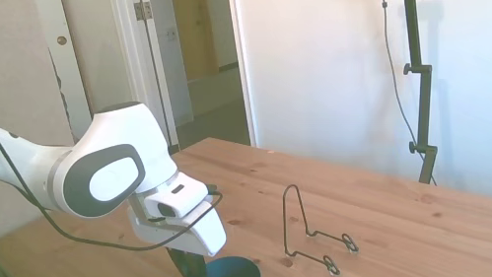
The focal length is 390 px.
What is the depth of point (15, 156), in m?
0.535
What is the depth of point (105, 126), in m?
0.546
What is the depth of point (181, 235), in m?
0.606
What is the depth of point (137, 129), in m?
0.565
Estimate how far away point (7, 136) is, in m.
0.529
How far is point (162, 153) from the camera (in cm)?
59.1
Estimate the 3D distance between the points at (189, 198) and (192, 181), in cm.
4.0
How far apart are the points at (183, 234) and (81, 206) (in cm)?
17.0
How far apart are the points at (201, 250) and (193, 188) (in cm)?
9.5
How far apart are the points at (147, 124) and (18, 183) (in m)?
0.192
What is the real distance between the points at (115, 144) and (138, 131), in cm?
4.0
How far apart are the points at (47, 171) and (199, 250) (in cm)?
24.7
